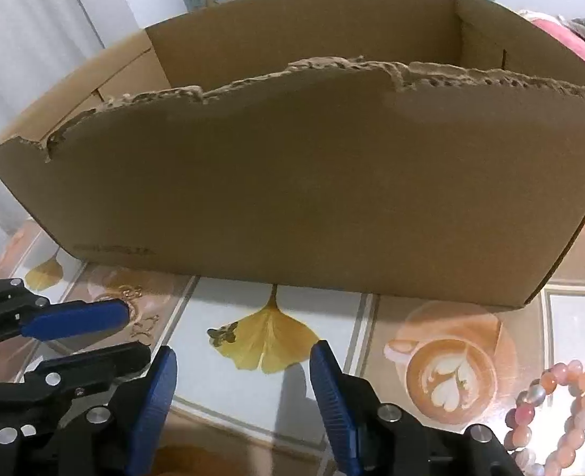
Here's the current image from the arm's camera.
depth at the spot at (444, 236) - 11.9cm
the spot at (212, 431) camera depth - 12.7cm
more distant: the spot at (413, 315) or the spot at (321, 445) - the spot at (413, 315)
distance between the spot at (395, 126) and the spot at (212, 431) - 14.0cm
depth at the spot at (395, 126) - 8.9cm
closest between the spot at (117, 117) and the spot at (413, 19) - the spot at (117, 117)
